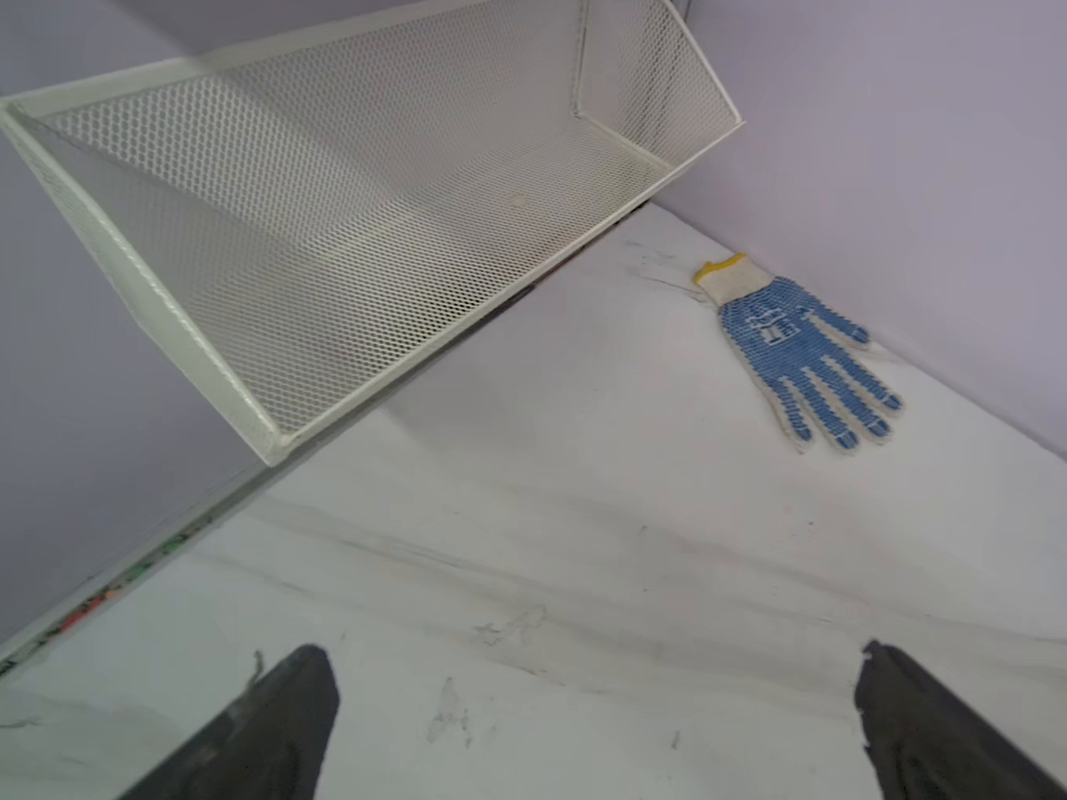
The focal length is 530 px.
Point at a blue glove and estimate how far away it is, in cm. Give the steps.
Pixel: (783, 332)
Opposite edges: (755, 266), (860, 437)
Size in the image = sqrt((860 - 755)**2 + (437 - 266)**2) = 201 px
Physical size ~ 19.1 cm
Depth = focal length * physical size / size in the image = 530 * 19.1 / 201 = 50.4 cm
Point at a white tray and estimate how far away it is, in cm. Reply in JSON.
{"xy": [314, 190], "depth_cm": 26.9}
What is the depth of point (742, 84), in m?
0.513
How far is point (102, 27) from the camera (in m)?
0.202
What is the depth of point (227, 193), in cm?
24.1
